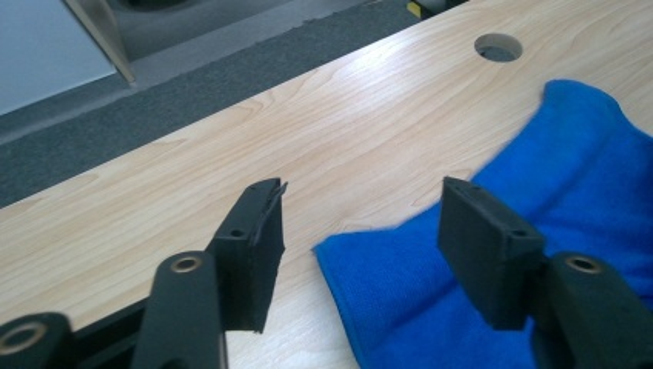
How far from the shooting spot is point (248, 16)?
144.0cm

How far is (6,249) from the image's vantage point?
27.4 cm

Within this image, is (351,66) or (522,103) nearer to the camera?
(522,103)

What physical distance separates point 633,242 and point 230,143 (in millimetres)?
328

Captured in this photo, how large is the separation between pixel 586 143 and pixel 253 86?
109.0 cm

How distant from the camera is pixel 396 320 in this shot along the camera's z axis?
0.21 meters

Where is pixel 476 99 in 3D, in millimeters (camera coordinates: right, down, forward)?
(144, -82, 320)

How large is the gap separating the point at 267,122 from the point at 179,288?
10.83 inches

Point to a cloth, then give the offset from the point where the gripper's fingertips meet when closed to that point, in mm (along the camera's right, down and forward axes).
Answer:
[584,177], offset (196, -13, 151)

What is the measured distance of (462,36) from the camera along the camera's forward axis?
37.1cm

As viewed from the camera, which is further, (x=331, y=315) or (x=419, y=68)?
(x=419, y=68)

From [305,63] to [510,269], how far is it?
1.28m

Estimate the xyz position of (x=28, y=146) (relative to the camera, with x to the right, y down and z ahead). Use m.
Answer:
(-1.025, -0.130, 1.138)

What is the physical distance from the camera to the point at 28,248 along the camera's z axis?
27.4 cm

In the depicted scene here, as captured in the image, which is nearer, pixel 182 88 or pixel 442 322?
pixel 442 322

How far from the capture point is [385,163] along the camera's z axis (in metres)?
0.29

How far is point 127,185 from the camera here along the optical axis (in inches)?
11.79

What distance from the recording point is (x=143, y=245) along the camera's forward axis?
0.874 ft
